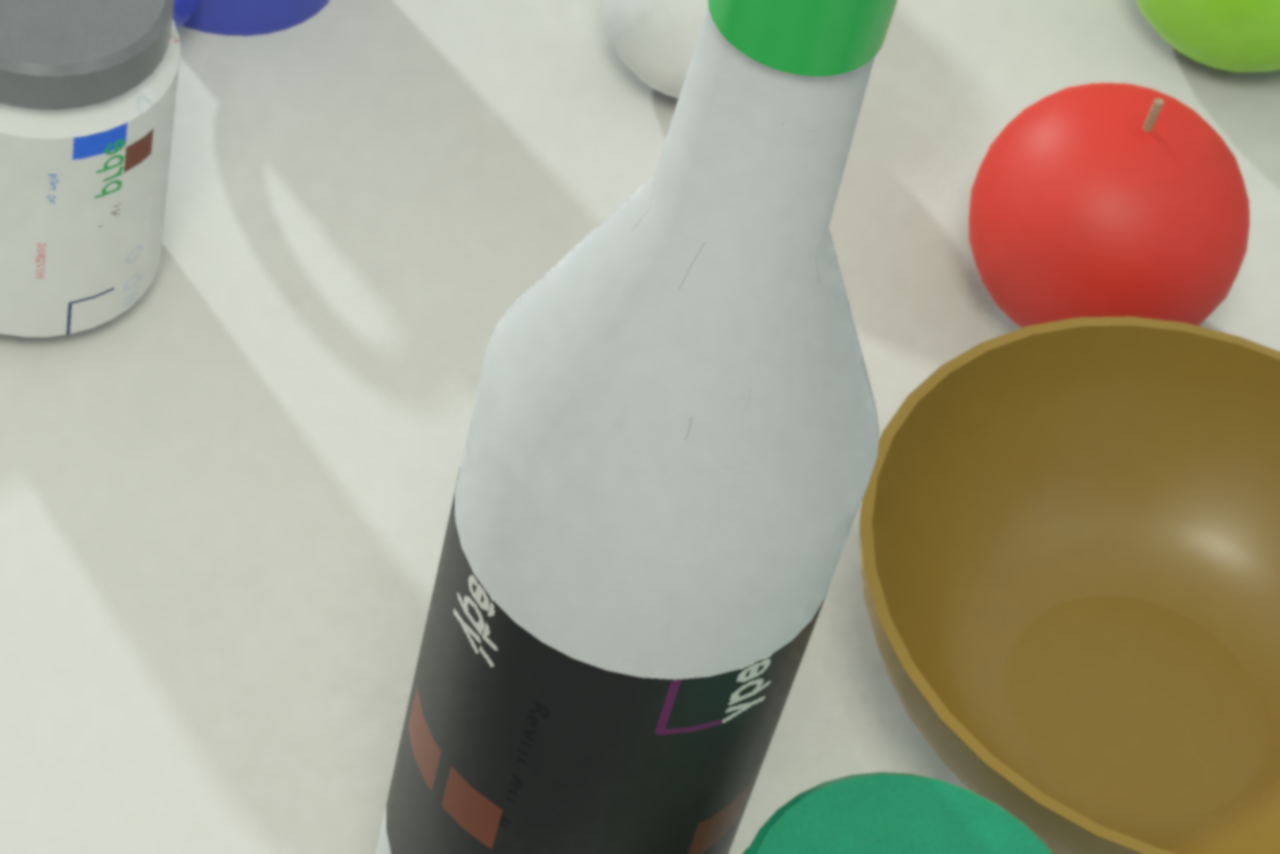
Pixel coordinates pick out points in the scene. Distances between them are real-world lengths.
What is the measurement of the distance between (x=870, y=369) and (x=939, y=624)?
97mm

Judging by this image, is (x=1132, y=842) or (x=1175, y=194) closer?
(x=1132, y=842)

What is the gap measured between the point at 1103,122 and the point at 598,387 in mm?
322

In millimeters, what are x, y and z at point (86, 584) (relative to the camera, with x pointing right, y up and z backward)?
(-136, -39, -752)

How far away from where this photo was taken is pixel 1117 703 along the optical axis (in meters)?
0.78

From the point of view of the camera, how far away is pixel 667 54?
2.857 ft

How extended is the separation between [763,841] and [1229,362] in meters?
0.26

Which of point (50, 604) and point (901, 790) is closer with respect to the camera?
point (901, 790)

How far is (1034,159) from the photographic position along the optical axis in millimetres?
826

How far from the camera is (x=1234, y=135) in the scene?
94.0cm

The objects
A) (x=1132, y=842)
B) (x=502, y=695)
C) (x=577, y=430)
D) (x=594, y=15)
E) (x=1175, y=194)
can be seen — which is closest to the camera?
(x=577, y=430)

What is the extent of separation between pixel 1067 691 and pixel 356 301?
217 millimetres

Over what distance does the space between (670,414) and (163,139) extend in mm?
274

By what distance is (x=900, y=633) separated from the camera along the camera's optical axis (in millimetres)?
758

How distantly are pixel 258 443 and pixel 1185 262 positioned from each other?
251mm

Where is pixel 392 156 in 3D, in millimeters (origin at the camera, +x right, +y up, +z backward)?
(-70, 77, -867)

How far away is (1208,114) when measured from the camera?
94.4 centimetres

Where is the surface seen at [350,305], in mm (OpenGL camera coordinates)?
(-78, 33, -827)

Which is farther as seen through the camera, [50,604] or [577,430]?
[50,604]

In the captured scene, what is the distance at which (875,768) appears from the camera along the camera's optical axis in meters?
0.76

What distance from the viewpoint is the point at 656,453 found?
21.29 inches

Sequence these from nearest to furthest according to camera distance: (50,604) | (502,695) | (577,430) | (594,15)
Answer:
(577,430) < (502,695) < (50,604) < (594,15)

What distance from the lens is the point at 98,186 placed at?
2.485ft
